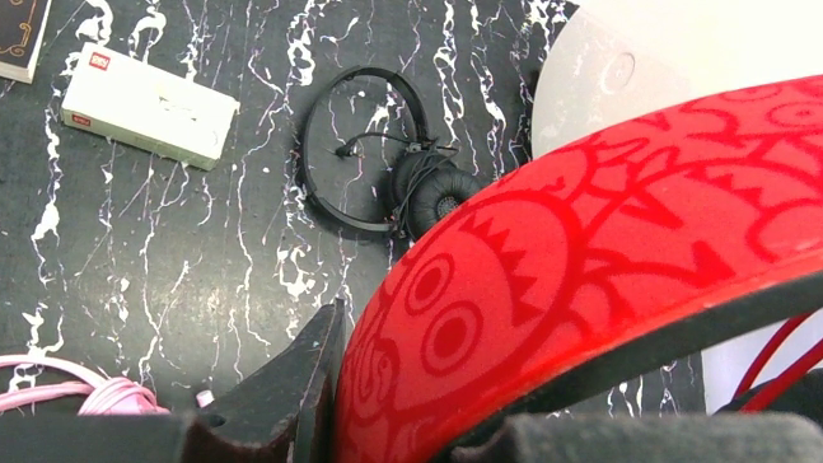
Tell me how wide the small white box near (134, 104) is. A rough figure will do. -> It's about 59 millimeters across.
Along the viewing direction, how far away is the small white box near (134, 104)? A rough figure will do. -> The small white box near (134, 104) sits about 396 millimeters away.
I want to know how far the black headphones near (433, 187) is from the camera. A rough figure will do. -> Depth: 458 millimeters.
